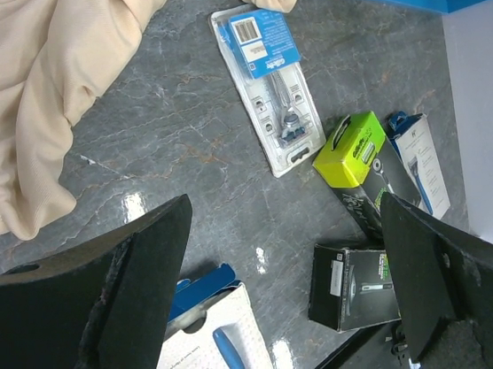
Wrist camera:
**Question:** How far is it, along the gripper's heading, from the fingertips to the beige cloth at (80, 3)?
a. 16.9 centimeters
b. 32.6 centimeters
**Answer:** a.

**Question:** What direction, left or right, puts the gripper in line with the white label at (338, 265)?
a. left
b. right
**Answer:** b.

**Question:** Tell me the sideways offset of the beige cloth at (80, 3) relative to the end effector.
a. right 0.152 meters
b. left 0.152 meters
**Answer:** b.

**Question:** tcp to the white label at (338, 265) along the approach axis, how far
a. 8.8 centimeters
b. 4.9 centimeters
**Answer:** a.

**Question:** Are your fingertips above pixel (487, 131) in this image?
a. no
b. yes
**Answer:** a.

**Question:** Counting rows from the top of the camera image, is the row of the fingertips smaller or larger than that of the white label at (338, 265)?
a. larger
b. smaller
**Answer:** b.

